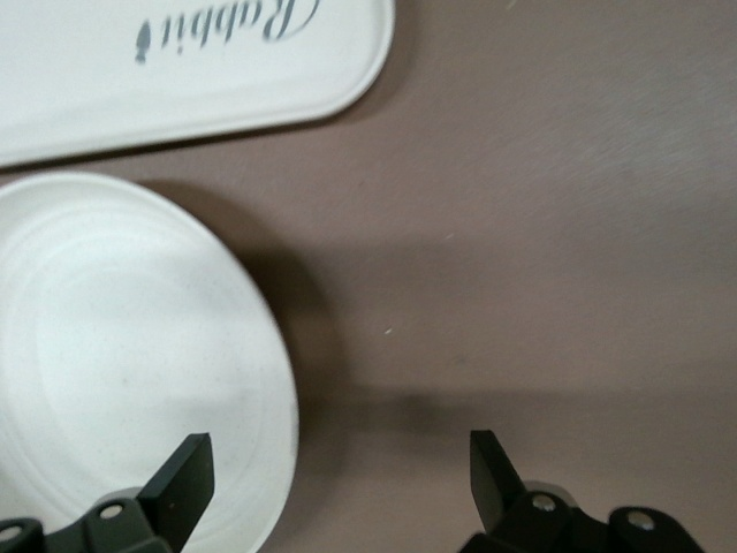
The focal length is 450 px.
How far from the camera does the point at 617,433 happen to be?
17.7cm

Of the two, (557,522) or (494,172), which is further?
(494,172)

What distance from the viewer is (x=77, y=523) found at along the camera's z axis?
3.99 inches

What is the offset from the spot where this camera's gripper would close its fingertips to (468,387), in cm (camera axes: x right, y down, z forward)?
(5.1, -1.4, 2.3)

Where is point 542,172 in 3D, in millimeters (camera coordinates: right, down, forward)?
(65, -40, 168)

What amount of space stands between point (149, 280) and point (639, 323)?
21.0cm

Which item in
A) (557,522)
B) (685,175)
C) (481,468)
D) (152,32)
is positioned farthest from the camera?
(152,32)

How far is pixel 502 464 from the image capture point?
0.402 feet

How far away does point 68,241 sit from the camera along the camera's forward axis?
209 mm

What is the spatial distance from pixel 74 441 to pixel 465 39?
0.27 m

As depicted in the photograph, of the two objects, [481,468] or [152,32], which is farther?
[152,32]

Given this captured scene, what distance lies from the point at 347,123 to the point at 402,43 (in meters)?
0.04

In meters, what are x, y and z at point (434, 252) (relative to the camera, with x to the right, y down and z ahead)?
(0.026, -0.010, 0.182)

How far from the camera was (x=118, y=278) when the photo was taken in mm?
211

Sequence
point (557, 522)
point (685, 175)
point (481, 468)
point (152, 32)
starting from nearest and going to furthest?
1. point (557, 522)
2. point (481, 468)
3. point (685, 175)
4. point (152, 32)

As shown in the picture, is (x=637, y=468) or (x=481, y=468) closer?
(x=481, y=468)

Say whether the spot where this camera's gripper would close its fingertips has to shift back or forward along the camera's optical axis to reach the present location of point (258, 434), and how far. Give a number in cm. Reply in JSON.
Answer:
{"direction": "forward", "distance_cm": 3.7}

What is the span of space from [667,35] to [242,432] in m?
0.23

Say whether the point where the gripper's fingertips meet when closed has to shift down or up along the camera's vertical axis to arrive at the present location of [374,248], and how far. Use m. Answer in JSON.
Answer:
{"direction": "up", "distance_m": 0.072}

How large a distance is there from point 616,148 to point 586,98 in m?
0.02

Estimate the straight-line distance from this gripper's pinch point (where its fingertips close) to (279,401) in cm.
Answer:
4.5

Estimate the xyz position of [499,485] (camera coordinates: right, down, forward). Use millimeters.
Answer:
(33, 53, 114)

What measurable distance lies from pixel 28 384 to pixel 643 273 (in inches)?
11.64

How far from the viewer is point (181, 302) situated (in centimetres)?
20.5

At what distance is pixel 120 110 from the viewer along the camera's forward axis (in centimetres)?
19.7

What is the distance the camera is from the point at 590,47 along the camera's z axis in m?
0.16

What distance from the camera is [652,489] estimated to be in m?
0.18
